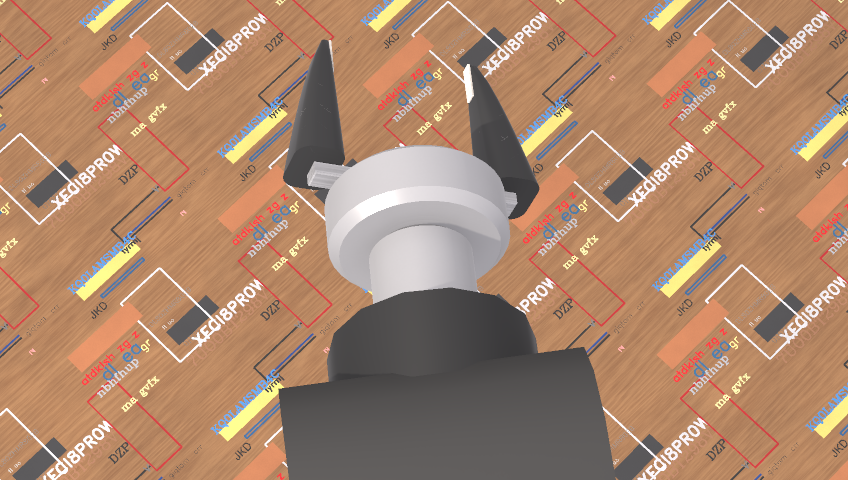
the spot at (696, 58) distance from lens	2.14 meters
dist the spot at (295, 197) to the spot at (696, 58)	0.34 meters
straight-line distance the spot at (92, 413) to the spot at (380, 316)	1.09 meters
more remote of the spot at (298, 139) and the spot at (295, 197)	The spot at (295, 197)
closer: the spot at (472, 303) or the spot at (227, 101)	The spot at (472, 303)
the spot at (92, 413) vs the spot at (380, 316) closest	The spot at (380, 316)
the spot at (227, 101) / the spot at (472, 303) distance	1.17 meters
